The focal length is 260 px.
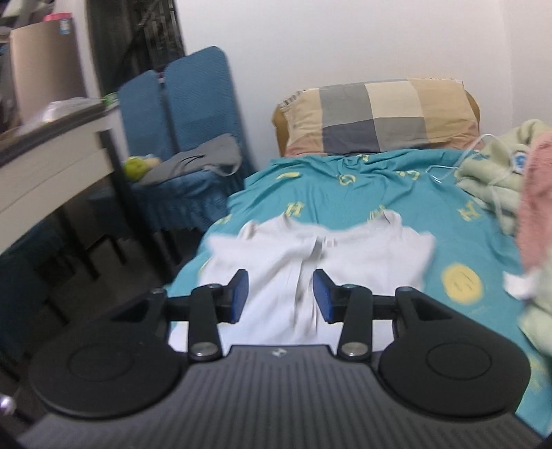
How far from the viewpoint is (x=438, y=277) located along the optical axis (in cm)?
28.5

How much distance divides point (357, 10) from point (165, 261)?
1245mm

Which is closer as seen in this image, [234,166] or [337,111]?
[337,111]

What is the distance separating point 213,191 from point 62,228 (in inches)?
37.12

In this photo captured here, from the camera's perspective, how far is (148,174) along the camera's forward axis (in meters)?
0.95

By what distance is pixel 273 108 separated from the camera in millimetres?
1102

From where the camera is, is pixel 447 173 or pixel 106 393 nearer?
pixel 106 393

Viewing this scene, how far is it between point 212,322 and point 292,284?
25.9 centimetres

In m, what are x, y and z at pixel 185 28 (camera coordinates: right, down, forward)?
(-0.484, -0.949, 0.983)

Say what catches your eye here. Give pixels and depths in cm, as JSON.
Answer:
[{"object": "checked pillow", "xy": [379, 117], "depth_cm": 72.5}, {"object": "shirt", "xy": [276, 255], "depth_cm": 36.1}, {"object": "blue chair", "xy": [179, 138], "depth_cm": 121.2}]

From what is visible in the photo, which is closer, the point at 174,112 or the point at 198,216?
the point at 198,216

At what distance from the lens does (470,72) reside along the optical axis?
756 millimetres

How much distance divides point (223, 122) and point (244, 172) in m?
0.26

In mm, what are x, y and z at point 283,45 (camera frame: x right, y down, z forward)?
(10, -739, 943)

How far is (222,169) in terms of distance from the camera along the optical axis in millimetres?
941

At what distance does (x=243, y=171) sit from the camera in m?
1.18

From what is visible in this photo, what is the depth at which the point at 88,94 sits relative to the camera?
4.632ft

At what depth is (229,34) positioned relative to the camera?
0.96 meters
